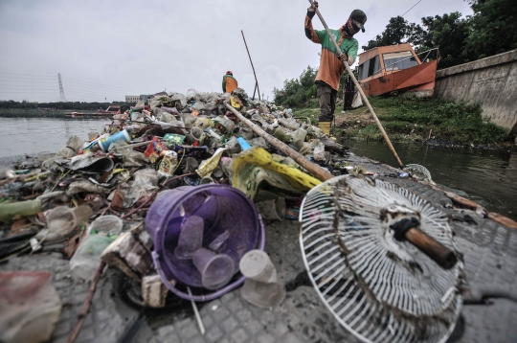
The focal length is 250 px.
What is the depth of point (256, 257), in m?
0.495
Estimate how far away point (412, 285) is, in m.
0.433
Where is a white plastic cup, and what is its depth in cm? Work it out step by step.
Position in the image: (213, 268)
Edge pixels: (195, 251), (228, 282)
Size in the image = sqrt((228 - 195)**2 + (282 - 251)**2) = 45 px
Real size ~ 9.0 cm
Distance from the camera = focal length * real size / size in the image = 250 * 9.0 / 45 = 50.0 cm
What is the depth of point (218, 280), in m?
0.503
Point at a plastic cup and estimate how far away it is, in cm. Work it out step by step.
Position in the image: (260, 280)
Edge pixels: (250, 251), (270, 307)
Size in the image = sqrt((270 - 250)**2 + (307 - 251)**2) = 59 px
Real size ~ 11.7 cm
Distance from the camera = focal length * real size / size in the image = 250 * 11.7 / 59 = 49.6 cm
